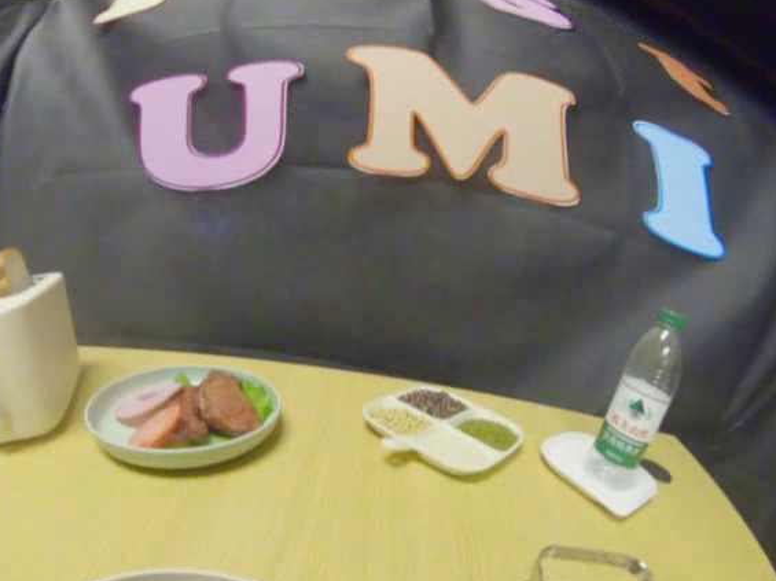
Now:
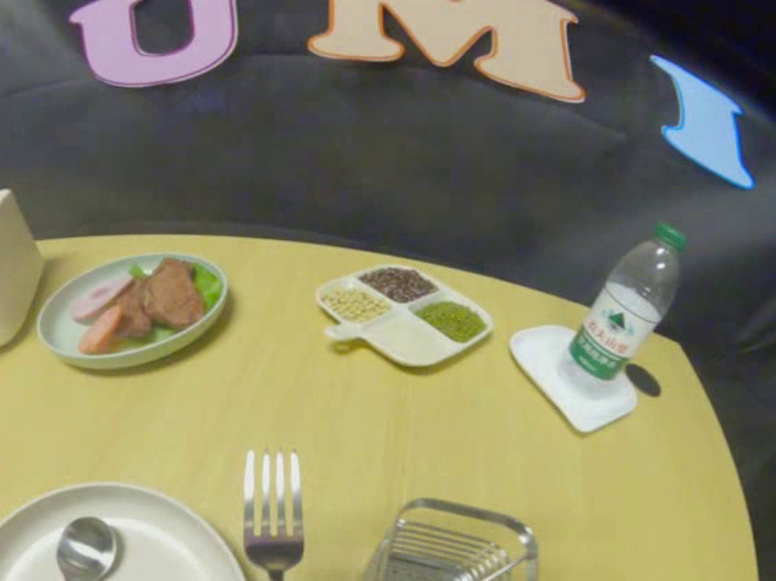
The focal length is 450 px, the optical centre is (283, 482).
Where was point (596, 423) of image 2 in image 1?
[629, 509]
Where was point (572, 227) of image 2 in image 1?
[573, 340]
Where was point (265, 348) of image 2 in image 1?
[322, 457]
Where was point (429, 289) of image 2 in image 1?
[461, 407]
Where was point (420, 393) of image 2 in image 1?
[475, 497]
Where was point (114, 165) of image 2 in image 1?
[156, 278]
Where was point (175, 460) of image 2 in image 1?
[247, 558]
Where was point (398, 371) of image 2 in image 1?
[451, 480]
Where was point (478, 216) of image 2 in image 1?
[492, 339]
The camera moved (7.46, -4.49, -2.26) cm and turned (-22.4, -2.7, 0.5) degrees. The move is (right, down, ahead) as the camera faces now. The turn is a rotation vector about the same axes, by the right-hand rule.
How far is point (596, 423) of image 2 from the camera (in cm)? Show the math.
In image 1: (629, 509)
Lens distortion: too large to triangulate
Depth ≈ 35.6 cm
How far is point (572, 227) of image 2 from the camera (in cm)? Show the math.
In image 1: (573, 340)
Lens distortion: too large to triangulate
Depth ≈ 42.8 cm
